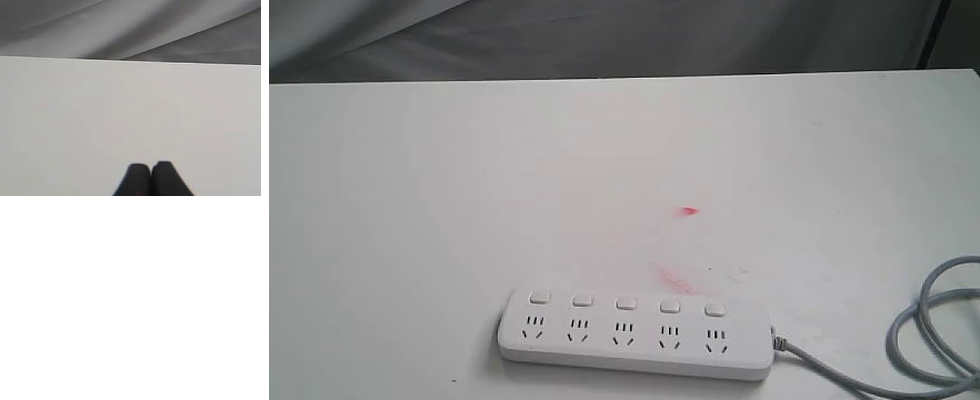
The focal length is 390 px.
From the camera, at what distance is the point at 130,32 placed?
1275 mm

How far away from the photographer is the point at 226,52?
50.45 inches

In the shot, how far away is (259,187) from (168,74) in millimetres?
317

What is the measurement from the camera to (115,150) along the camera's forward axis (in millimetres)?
502

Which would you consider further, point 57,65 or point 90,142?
point 57,65

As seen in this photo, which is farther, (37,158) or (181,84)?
(181,84)

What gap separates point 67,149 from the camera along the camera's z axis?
20.21 inches

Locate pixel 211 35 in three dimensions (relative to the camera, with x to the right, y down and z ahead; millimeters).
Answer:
(263, -204, 1263)

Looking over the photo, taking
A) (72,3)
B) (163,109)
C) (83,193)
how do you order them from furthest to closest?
(72,3) > (163,109) > (83,193)

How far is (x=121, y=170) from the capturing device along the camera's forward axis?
18.33 inches

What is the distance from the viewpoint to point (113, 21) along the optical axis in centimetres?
126.0

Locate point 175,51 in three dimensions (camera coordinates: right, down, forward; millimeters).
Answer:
(152, -157, 1303)

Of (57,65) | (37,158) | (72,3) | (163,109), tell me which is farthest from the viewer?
(72,3)

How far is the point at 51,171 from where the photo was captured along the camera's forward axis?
1.561 feet

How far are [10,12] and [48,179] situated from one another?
91.8 centimetres

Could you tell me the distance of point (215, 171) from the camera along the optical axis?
1.471 ft

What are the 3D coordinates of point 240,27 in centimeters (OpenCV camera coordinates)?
(35.2, -22.5, 123.7)

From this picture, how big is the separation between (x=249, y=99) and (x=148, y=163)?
21.1 centimetres

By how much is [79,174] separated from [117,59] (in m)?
0.897

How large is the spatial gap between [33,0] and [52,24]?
0.315 feet

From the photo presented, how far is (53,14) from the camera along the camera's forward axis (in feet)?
4.146

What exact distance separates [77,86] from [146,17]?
62.5 centimetres
